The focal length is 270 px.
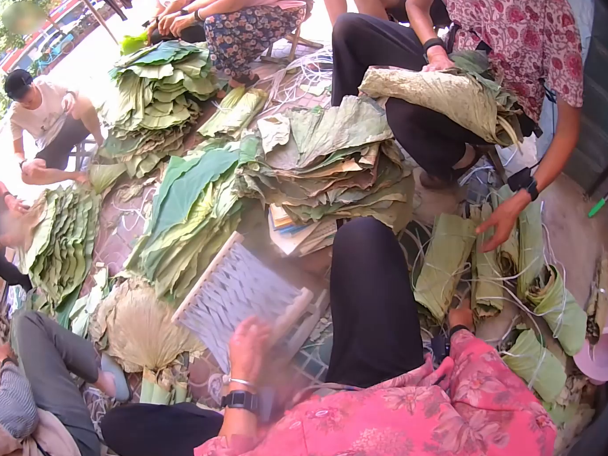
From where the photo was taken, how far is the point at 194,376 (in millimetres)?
691

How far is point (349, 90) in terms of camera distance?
753mm

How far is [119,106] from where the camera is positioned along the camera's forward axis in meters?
0.94

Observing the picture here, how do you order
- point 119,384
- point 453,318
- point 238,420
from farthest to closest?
point 119,384
point 453,318
point 238,420

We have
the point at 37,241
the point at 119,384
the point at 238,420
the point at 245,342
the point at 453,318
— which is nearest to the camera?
the point at 238,420

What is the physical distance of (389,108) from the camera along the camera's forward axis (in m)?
0.48

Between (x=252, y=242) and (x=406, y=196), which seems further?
(x=252, y=242)

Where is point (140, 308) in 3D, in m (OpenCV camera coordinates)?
(-0.533, 0.276, 0.755)

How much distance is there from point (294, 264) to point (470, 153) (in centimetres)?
61.4

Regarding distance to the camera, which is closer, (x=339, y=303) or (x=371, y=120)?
(x=339, y=303)

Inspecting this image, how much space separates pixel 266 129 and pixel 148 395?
850 millimetres

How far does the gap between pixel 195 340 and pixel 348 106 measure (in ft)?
2.60

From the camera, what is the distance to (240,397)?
1.288 feet

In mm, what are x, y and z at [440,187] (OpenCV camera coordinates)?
(450, -127, 796)

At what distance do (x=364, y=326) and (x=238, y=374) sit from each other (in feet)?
0.79

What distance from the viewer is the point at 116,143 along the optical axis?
1000mm

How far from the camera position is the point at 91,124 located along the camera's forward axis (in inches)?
42.74

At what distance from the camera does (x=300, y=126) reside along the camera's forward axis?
0.70 metres

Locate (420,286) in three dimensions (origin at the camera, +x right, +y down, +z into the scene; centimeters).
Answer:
(31.2, 15.0, 65.6)

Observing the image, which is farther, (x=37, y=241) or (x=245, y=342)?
(x=37, y=241)

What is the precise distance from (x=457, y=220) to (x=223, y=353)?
0.70 m

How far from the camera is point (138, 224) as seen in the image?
3.243 feet

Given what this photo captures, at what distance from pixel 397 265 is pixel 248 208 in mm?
467
